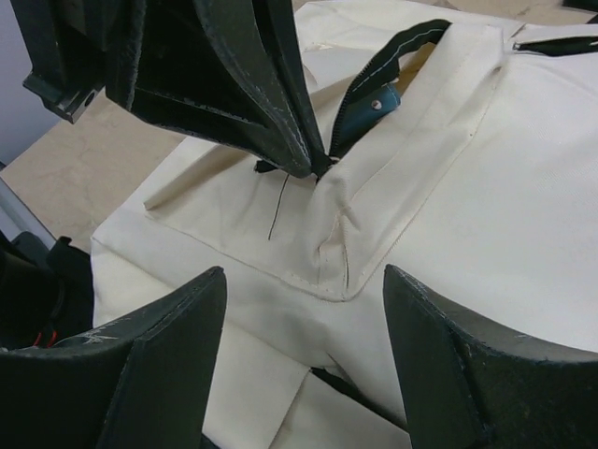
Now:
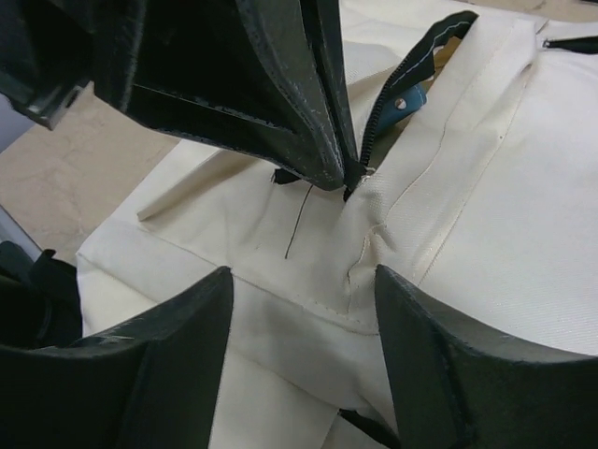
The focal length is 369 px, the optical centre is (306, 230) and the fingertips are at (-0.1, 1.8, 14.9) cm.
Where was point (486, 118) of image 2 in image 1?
[457, 117]
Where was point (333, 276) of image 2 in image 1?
[305, 251]
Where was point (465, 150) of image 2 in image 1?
[432, 145]
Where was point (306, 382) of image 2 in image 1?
[282, 343]
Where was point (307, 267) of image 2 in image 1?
[286, 245]
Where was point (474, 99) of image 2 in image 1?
[446, 100]
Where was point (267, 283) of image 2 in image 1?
[253, 261]
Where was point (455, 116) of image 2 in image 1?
[428, 116]
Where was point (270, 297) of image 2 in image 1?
[254, 272]
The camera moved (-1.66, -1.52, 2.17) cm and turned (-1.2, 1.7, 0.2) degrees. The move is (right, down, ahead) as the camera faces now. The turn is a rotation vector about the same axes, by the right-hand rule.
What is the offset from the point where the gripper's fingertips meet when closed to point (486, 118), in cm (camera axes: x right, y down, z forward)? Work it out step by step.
Match in image 1: (457, 117)
Lens distortion: small
Without the rotation = (457, 117) rotated by (1.2, -1.7, -0.2) degrees = (445, 109)
Parallax in x = 445 - 486 = -41 px
Pixels from centre = 445 - 306 = 139 px
Depth = (focal length * move right - pixels from centre * move ahead) / parallax = (369 * (-1.66) - 139 * 2.17) / (-41) = (-612.54 - 301.63) / (-41) = -914.17 / (-41) = 22.3 cm
Right of the camera = (x - centre x) * depth / focal length = (486 - 306) * 22.3 / 369 = 10.9 cm
Down from the camera = (y - centre y) * depth / focal length = (118 - 230) * 22.3 / 369 = -6.8 cm
From the fingertips = (right, down, depth) - fingertips = (10.9, -6.8, 22.3) - (-0.1, 1.8, 14.9) = (11.0, -8.6, 7.4) cm
Between the fingers? no
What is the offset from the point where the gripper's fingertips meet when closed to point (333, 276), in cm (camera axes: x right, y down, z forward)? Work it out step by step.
Match in image 1: (305, 251)
Lens distortion: small
Without the rotation = (305, 251) rotated by (1.2, -1.7, -0.2) degrees = (294, 243)
Parallax in x = 294 - 333 = -39 px
Pixels from centre = 294 - 306 = -12 px
Depth = (focal length * move right - pixels from centre * move ahead) / parallax = (369 * (-1.66) - (-12) * 2.17) / (-39) = (-612.54 - (-26.04)) / (-39) = -586.5 / (-39) = 15.0 cm
Right of the camera = (x - centre x) * depth / focal length = (333 - 306) * 15.0 / 369 = 1.1 cm
Down from the camera = (y - centre y) * depth / focal length = (276 - 230) * 15.0 / 369 = 1.9 cm
From the fingertips = (right, down, depth) - fingertips = (1.1, 1.9, 15.0) - (-0.1, 1.8, 14.9) = (1.2, 0.1, 0.1) cm
Between the fingers? yes
